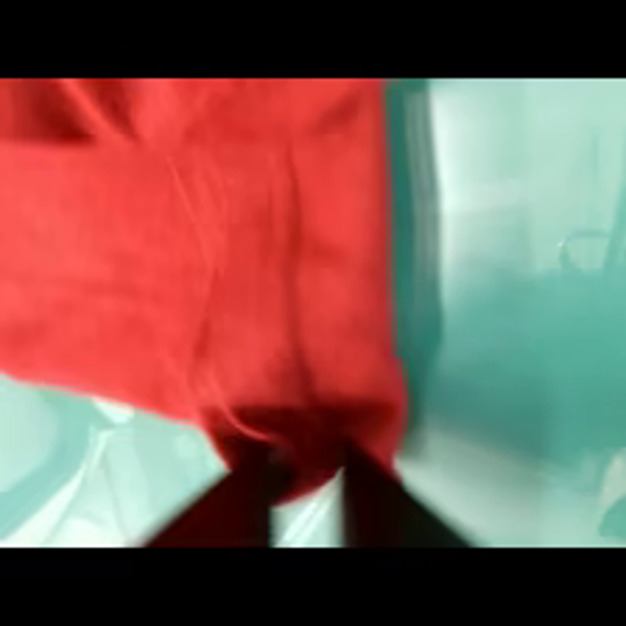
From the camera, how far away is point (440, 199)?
15.5 cm

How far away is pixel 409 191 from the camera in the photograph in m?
0.153

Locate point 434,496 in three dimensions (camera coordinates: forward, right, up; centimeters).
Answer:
(19.2, 4.9, -4.4)

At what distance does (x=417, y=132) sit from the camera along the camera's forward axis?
0.151 meters

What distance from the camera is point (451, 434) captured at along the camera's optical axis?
0.591ft

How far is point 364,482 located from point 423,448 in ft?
0.178

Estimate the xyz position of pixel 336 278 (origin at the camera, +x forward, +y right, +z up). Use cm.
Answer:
(15.5, 1.6, 1.7)

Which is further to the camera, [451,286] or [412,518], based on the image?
[451,286]

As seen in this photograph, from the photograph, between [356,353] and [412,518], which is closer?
[412,518]

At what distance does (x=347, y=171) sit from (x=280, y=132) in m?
0.018

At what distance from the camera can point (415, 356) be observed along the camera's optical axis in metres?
0.169

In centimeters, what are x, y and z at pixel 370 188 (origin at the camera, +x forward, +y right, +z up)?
(14.9, 2.3, 3.7)

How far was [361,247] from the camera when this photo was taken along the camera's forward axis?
15.3 centimetres

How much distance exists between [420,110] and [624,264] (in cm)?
5.8

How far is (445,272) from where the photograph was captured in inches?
6.45

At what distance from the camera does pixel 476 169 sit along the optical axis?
152 millimetres

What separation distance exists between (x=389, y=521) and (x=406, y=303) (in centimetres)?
6.6

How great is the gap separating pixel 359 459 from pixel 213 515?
0.039m

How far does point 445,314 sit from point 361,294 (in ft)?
0.087

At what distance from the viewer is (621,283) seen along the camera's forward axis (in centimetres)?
14.8
